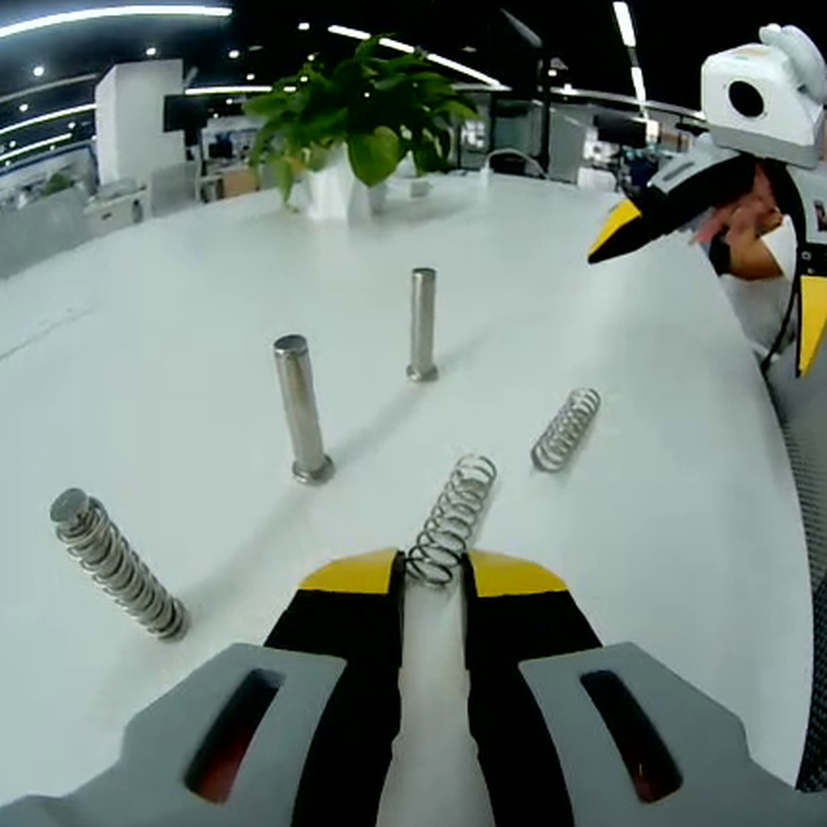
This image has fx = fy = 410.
Calculate the distance from the bare pin at (300, 410) to the spring at (449, 511). (in mm) The straight-line distance between the bare pin and the spring is 63 millimetres.
How far is the bare pin from where the picture was taken (mm)? The bare pin appears at a camera distance of 136 millimetres.
To grasp the spring, what opening width is needed (mm)? A gripper closing on the spring needs an opening of about 18 millimetres.
